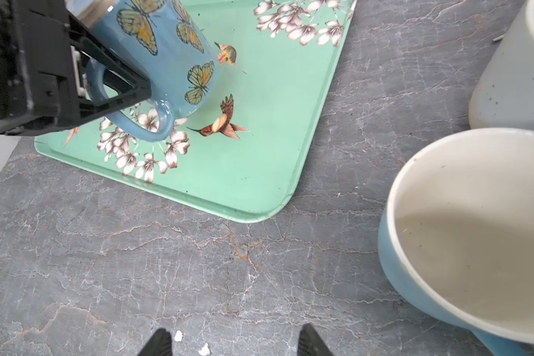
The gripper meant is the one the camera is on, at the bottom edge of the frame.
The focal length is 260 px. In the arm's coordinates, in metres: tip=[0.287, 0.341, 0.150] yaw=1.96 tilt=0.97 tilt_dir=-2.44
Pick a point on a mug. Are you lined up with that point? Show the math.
Mug: at (522, 213)
Spot straight below the gripper: (298, 332)
Gap right in the image ≈ 0.132 m
Gap up in the image ≈ 0.054 m
Image right, in the arm's axes = (cos(yaw), sin(yaw)) = (cos(1.96), sin(1.96)) = (-0.379, 0.925)
Image up, in the arm's axes = (-sin(yaw), cos(yaw)) = (-0.925, -0.379)
Move = gap right * image right + gap up * image up = 0.132 * (-0.379, 0.925) + 0.054 * (-0.925, -0.379) = (-0.100, 0.102) m
Target = tip + move = (0.287, 0.341) + (-0.100, 0.102) = (0.187, 0.443) m
Distance to move = sqrt((-0.100)^2 + 0.102^2) = 0.143 m
Lined up (within 0.02 m)? 0.143 >= 0.02, so no
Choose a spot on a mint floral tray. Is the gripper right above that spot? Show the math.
Mint floral tray: at (275, 23)
Spot straight below the gripper: (298, 332)
Gap right in the image ≈ 0.012 m, after correcting for the viewing angle (in raw pixels, the point is left of the landing spot)
Gap up in the image ≈ 0.332 m
Image right, in the arm's axes = (cos(yaw), sin(yaw)) = (cos(1.96), sin(1.96)) = (-0.379, 0.925)
Image up, in the arm's axes = (-sin(yaw), cos(yaw)) = (-0.925, -0.379)
Move = gap right * image right + gap up * image up = 0.012 * (-0.379, 0.925) + 0.332 * (-0.925, -0.379) = (-0.312, -0.115) m
Target = tip + move = (0.287, 0.341) + (-0.312, -0.115) = (-0.025, 0.226) m
Distance to move = sqrt((-0.312)^2 + (-0.115)^2) = 0.333 m
Lined up (within 0.02 m)? 0.333 >= 0.02, so no
